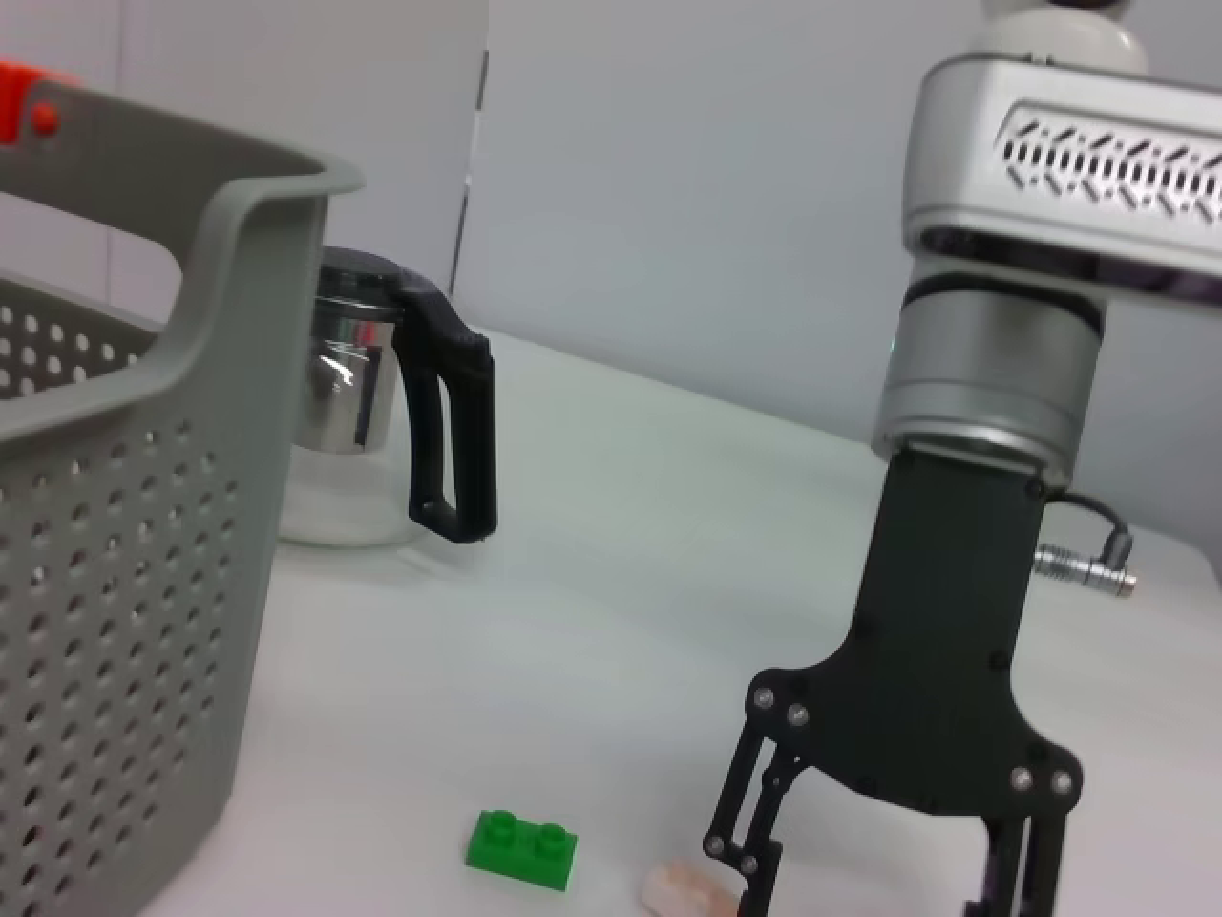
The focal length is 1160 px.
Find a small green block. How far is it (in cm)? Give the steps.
Location: (516, 849)
Edges: (473, 835), (571, 861)
Apparent span = √((571 - 473)² + (861 - 835)²) = 101 px
True span ≈ 3.0 cm
Depth = focal length × true span / apparent span = 1160 × 3.0 / 101 = 34.5 cm
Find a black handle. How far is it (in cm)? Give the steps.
Location: (434, 344)
Edges: (437, 288), (461, 543)
Apparent span = √((461 - 437)² + (543 - 288)²) = 256 px
True span ≈ 11.1 cm
Depth = focal length × true span / apparent span = 1160 × 11.1 / 256 = 50.3 cm
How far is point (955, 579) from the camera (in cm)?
30.4
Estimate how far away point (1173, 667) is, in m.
0.604
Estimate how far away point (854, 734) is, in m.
0.308
